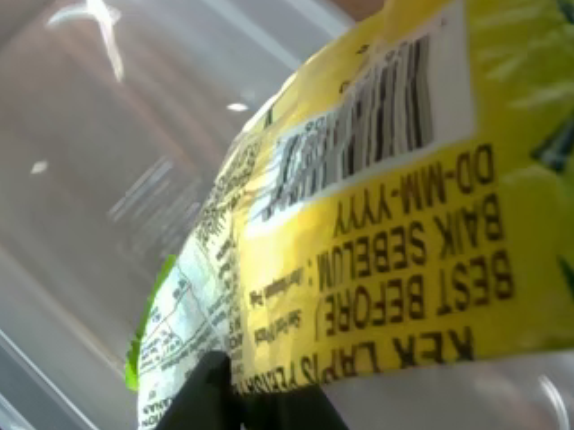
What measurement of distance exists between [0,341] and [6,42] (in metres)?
0.130

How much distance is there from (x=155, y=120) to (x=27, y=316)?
0.313 ft

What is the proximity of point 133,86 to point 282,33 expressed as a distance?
9.9cm

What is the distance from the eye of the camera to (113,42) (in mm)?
251

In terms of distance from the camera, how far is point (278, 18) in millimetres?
167

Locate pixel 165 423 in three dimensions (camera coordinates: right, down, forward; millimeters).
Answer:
(-15, 25, 71)

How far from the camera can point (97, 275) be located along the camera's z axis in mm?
234

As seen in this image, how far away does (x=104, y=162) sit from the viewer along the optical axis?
24.2 cm

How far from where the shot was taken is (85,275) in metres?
0.234

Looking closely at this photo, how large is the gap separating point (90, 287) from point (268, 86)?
11.2cm

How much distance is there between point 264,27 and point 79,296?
13.1 cm

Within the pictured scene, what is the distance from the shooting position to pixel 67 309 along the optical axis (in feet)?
0.758

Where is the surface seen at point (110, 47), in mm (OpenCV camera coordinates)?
(-79, -75, 250)

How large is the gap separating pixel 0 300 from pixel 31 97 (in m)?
0.087

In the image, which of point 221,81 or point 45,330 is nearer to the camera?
point 45,330

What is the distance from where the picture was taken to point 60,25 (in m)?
0.250

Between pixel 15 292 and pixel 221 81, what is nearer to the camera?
pixel 15 292

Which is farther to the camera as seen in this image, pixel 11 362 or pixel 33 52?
pixel 33 52

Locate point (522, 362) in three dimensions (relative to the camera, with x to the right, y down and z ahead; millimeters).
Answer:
(93, 58, 242)

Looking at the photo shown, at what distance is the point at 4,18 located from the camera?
248mm

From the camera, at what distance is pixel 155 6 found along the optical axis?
0.253 m
